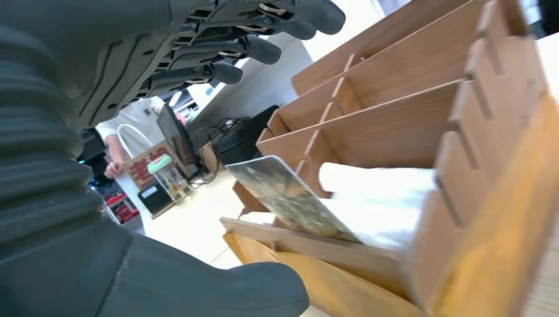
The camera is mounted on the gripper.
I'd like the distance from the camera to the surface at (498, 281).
0.109 meters
